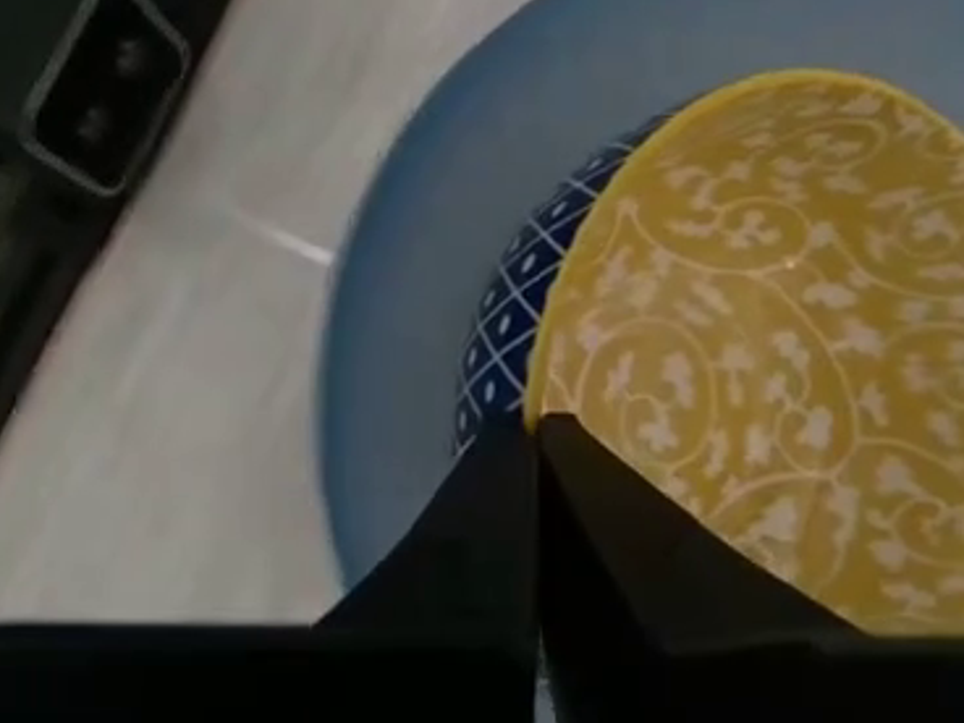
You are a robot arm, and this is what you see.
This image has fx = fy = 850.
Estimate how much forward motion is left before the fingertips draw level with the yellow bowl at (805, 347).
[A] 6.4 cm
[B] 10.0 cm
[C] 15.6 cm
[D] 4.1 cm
[D]
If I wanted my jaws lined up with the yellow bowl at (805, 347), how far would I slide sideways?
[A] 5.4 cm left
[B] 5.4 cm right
[B]
